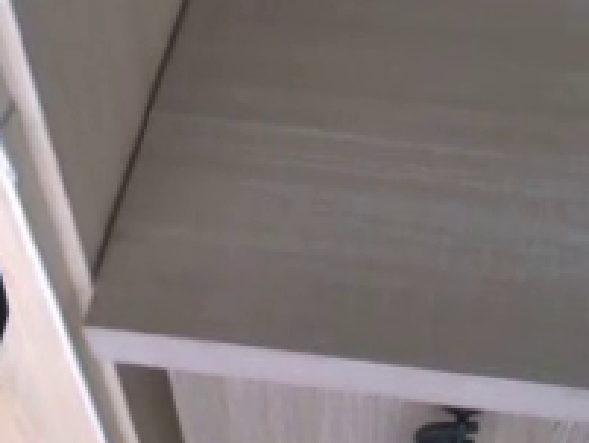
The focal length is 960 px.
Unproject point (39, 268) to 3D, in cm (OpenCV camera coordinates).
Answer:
(-10.6, 2.0, 39.7)

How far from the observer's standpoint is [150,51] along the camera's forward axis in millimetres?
499

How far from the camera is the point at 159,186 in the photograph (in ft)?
1.54

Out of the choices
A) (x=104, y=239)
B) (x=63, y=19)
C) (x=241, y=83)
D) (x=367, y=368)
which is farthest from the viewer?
(x=241, y=83)

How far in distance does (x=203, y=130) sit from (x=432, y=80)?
12.4 cm

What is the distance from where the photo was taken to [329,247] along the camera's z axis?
17.65 inches

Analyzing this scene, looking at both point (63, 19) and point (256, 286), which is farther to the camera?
point (256, 286)

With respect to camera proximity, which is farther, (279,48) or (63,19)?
(279,48)

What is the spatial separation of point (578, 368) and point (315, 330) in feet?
0.38

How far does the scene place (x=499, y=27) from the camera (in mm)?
546

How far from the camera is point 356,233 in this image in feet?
1.49

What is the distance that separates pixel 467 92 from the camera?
0.51m

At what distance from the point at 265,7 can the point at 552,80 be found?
162mm

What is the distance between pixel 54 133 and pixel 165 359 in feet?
0.38

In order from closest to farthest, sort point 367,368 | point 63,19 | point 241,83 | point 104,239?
1. point 63,19
2. point 367,368
3. point 104,239
4. point 241,83

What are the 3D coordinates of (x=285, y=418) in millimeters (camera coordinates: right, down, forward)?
(-5, 101, 486)

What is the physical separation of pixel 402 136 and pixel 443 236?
65mm

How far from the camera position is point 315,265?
0.44 metres

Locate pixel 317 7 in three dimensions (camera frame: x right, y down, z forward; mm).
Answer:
(13, -118, 553)

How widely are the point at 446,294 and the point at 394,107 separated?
118mm

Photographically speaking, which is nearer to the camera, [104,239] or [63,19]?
[63,19]

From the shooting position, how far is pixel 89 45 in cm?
40.3

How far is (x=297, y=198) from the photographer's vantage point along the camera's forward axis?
46.6 cm
